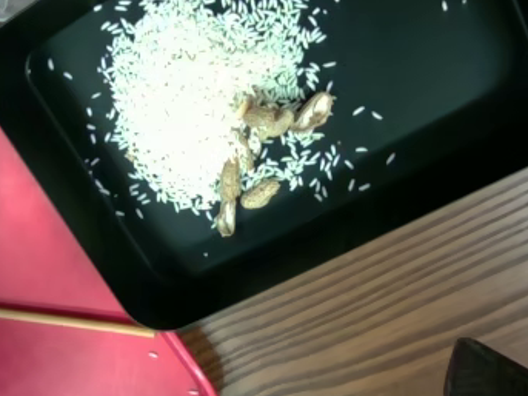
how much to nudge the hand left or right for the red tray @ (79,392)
Left by 9.1 centimeters
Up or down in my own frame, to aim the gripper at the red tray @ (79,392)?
Down
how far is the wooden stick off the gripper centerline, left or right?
Left by 11.1 centimeters
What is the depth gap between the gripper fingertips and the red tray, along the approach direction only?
18.6 centimeters
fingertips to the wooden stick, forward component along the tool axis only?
19.3 centimeters
